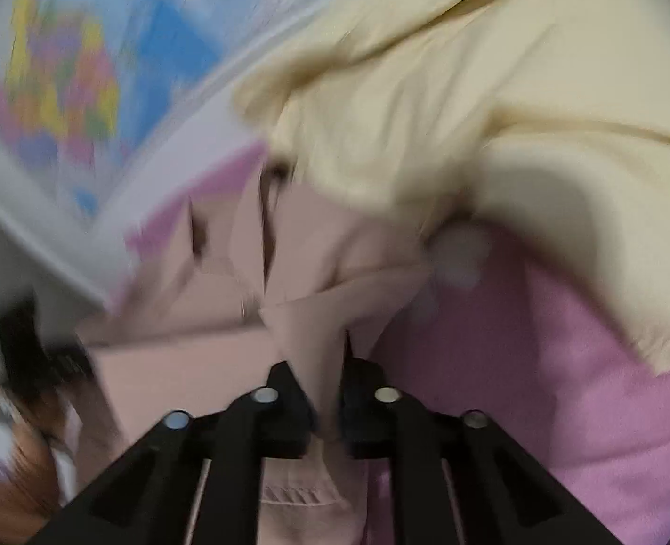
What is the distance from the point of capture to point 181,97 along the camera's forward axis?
0.288 meters

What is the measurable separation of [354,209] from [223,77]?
25.3 cm

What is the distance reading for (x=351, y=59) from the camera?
162mm

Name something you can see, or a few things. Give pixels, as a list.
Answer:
- pink jacket (307, 340)

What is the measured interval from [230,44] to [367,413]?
350mm

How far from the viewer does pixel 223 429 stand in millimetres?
63

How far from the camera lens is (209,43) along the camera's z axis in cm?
22.4

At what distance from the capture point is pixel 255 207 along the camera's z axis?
22.4 centimetres

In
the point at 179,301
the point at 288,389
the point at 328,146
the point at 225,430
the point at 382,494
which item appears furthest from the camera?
the point at 179,301

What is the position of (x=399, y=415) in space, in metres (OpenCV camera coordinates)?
(0.018, 0.039, 0.070)

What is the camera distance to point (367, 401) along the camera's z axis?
80mm

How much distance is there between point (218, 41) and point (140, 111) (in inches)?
7.07

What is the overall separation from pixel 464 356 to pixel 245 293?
17.3 cm

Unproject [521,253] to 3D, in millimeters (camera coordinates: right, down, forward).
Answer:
(104, -10, 135)

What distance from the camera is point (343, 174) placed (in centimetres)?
20.2

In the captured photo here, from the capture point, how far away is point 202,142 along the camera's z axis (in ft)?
1.155

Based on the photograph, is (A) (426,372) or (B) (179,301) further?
(B) (179,301)

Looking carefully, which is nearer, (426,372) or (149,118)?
(426,372)
